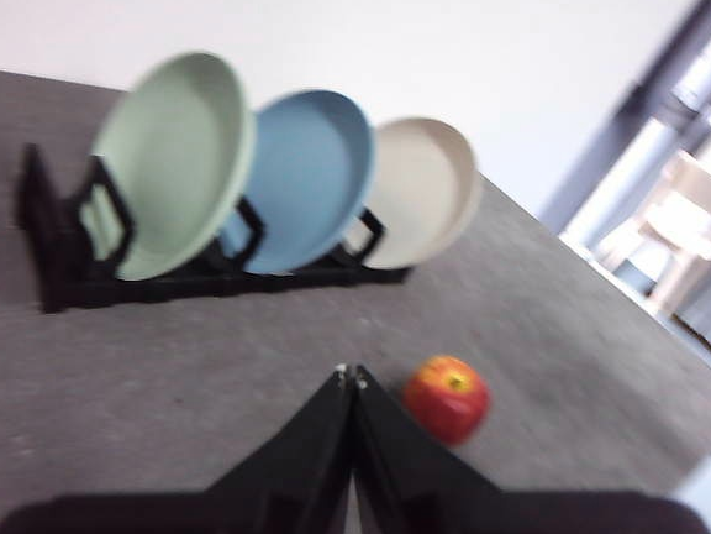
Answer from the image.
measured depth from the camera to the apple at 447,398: 459 millimeters.
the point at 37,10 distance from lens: 677 millimeters.
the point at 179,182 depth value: 491 millimeters.
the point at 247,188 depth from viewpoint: 594 millimeters.
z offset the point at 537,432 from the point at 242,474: 486 millimeters.
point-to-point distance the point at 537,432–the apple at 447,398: 166 millimeters.
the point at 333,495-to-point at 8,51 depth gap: 586 millimeters.
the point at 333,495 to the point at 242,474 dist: 26 millimeters.
